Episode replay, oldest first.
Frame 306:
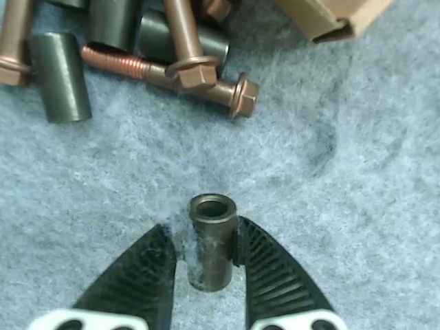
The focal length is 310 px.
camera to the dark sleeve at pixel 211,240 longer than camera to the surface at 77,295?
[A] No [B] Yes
A
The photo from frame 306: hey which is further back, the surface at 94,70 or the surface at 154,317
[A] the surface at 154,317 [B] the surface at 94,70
B
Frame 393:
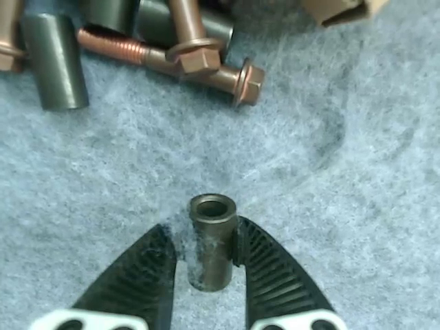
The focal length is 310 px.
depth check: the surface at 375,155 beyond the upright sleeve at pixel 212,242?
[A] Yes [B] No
A
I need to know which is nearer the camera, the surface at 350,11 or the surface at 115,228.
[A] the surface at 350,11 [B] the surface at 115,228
A
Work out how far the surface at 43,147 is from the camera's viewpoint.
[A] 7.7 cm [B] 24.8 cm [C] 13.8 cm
C
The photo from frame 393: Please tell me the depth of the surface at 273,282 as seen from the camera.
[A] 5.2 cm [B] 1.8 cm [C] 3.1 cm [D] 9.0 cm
D
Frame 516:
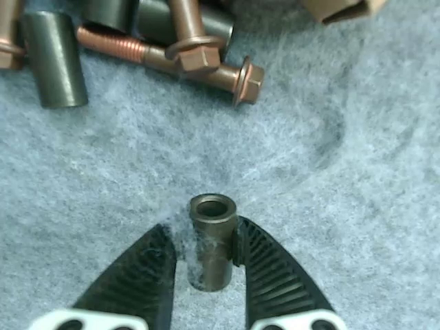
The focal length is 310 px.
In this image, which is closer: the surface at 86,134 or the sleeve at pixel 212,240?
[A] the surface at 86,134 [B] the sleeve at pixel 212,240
B
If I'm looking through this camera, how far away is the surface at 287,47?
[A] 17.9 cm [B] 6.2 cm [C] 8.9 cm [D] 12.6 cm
D
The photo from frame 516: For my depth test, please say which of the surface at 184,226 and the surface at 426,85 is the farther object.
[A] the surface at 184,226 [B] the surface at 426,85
B
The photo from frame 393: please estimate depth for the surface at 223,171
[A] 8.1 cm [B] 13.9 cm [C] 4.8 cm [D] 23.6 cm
B
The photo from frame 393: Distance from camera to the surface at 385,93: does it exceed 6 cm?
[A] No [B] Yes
B
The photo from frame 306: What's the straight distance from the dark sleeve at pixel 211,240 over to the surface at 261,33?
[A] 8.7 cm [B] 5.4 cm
A
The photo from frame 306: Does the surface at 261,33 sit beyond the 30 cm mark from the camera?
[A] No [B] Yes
A
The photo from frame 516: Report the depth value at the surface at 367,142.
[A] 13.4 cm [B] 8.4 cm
A
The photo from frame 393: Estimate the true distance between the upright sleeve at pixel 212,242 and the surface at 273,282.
2.9 cm
